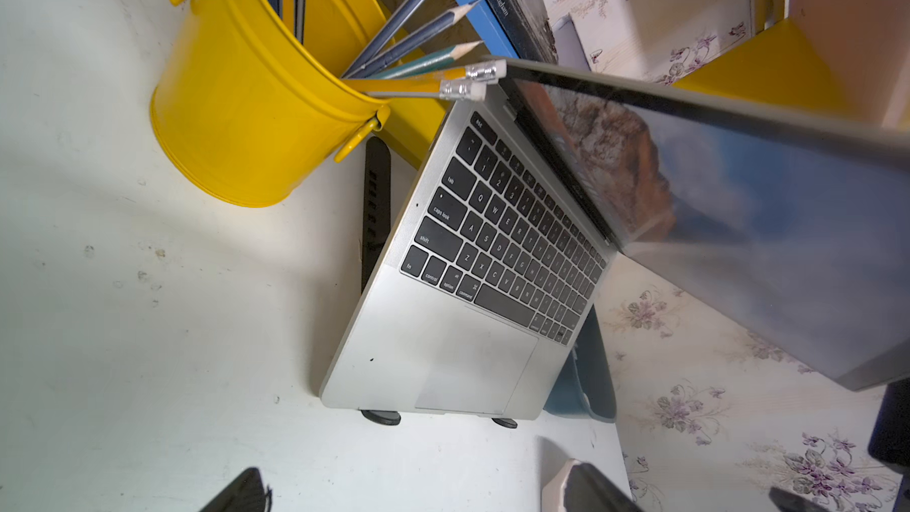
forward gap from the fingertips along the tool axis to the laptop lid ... 0.065 metres
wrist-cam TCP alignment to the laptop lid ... Right: 0.127 metres / up: 0.058 metres
